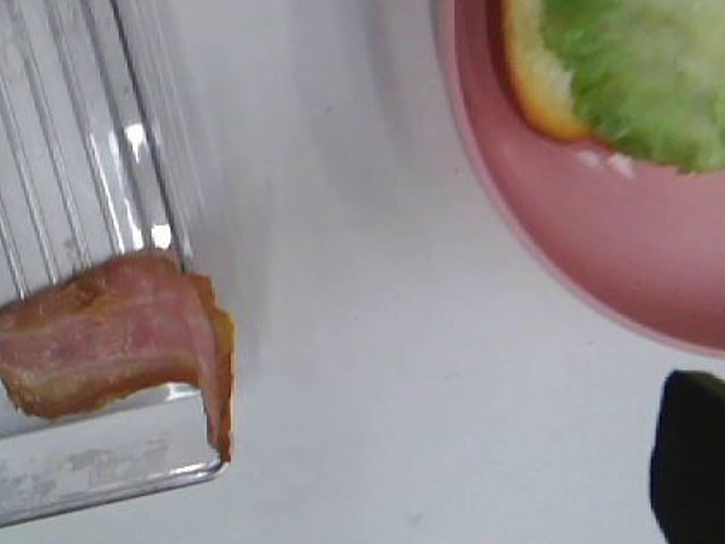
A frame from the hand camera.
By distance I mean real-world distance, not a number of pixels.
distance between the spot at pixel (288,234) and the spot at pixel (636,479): 15 cm.
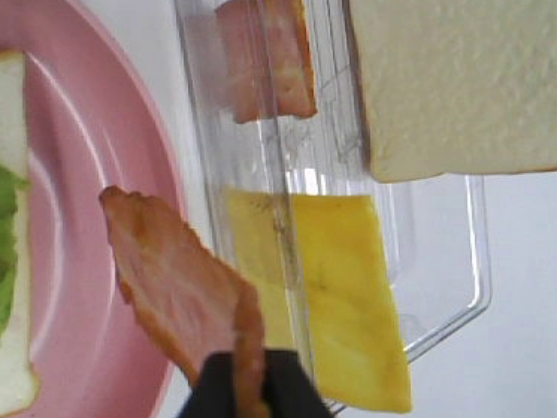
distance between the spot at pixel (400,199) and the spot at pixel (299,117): 17 cm.
